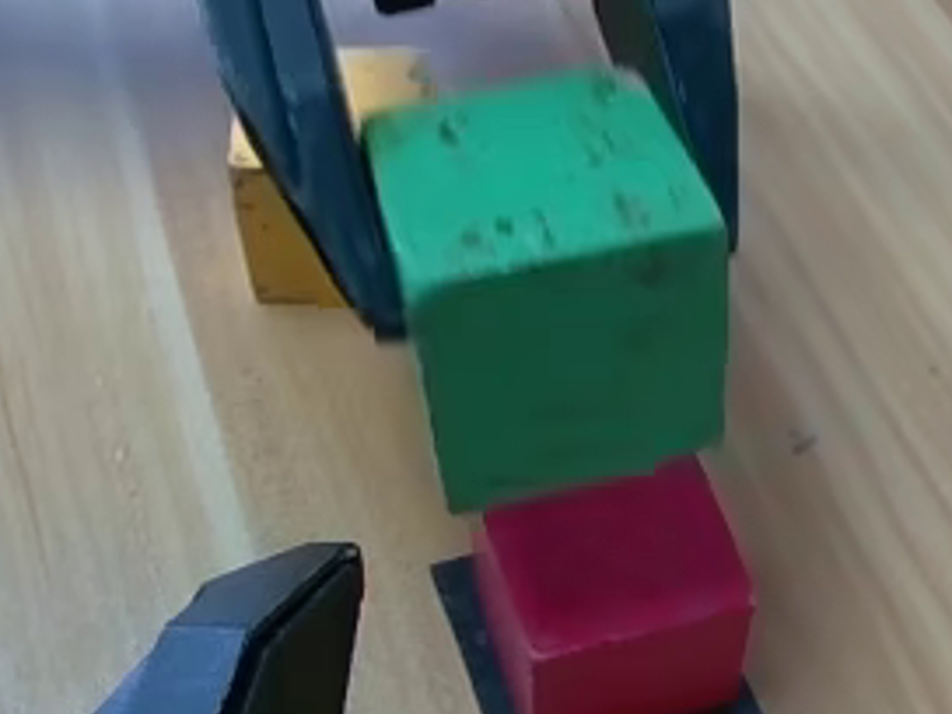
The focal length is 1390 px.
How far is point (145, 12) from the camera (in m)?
0.354
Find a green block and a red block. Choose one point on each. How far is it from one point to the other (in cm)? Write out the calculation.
Green block: pixel (561, 281), depth ≈ 17.0 cm
Red block: pixel (617, 603), depth ≈ 22.9 cm
Gap in the image plane ≈ 4.3 cm
Depth gap = 22.9 − 17.0 = 5.9 cm
Total distance = √(gap in the image plane² + depth gap²) = √(4.3² + 5.9²) = 7.3 cm
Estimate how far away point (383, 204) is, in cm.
17.6
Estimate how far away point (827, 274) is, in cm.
33.0
